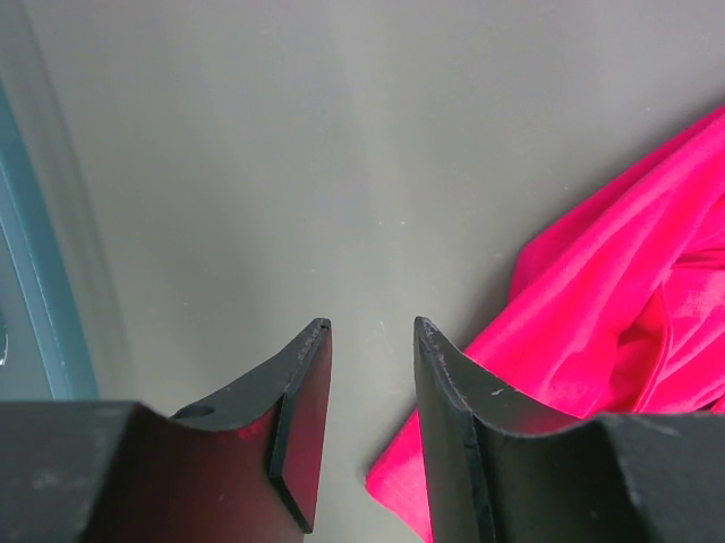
The gap between the jaw tips and the red t-shirt at (634, 294) is about 200 millimeters.
